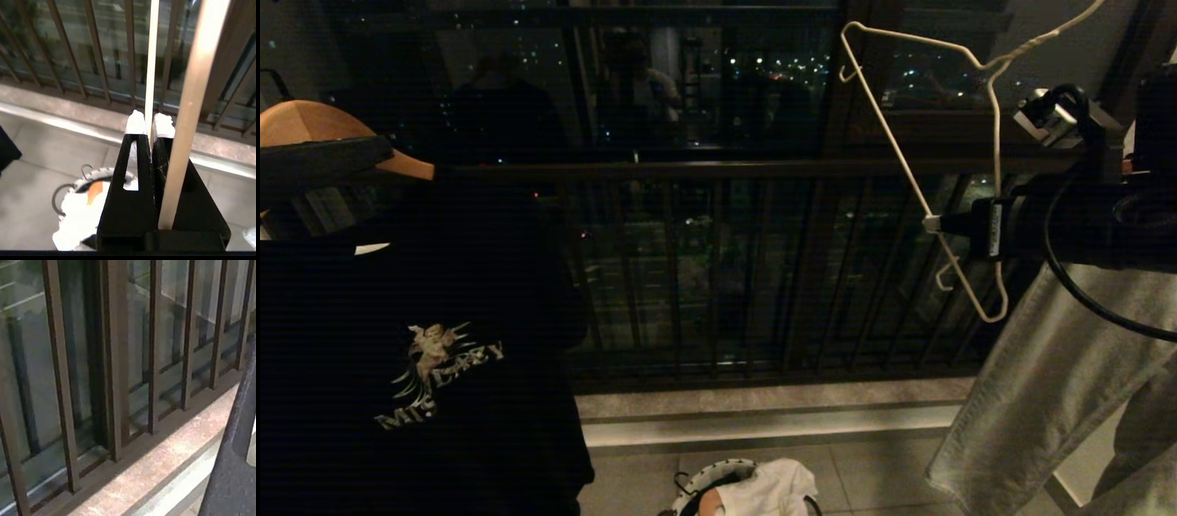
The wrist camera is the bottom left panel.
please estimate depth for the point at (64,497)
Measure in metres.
1.281 m
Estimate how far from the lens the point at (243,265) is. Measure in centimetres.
135.6 cm
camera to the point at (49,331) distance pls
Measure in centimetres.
102.5 cm
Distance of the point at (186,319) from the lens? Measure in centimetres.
126.7 cm
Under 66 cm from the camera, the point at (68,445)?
no
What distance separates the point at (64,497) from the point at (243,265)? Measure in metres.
0.749 m
